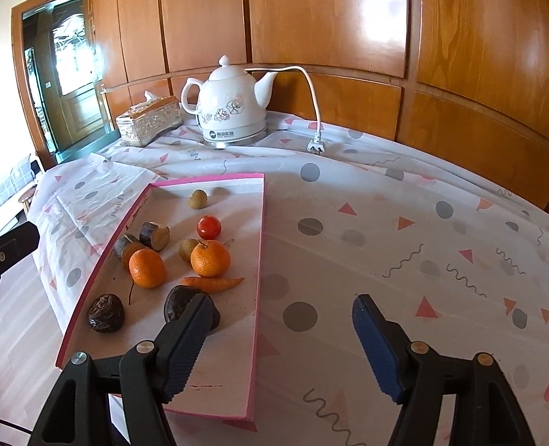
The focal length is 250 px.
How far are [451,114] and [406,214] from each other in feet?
0.795

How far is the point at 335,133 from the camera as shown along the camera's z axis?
494 millimetres

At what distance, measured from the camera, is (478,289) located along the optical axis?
0.714ft

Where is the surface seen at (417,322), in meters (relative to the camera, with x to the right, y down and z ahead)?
(0.139, 0.097, 0.198)

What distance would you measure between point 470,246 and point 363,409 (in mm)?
269

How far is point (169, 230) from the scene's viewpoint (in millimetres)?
288

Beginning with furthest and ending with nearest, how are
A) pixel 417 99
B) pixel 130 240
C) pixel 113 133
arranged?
pixel 113 133, pixel 417 99, pixel 130 240

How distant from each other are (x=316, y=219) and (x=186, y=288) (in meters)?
0.182

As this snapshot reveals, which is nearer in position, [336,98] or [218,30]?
[336,98]

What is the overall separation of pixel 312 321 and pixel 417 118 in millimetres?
427

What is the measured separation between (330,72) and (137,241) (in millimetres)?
479

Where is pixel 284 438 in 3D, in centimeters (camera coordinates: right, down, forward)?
(0.6, 15.8, 13.0)

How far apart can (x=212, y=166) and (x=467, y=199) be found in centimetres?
43.5

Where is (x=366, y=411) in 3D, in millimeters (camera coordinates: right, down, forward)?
(71, 146, 141)

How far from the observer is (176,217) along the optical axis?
1.081ft

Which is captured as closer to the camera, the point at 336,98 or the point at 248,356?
the point at 248,356

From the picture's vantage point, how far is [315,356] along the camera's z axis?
0.184 metres

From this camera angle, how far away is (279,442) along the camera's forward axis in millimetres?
127

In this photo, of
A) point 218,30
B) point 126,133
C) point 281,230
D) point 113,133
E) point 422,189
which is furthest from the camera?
point 113,133

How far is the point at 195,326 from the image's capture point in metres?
0.089

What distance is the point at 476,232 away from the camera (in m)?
0.284

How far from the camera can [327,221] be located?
0.312 metres

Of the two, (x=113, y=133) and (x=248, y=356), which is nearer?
(x=248, y=356)
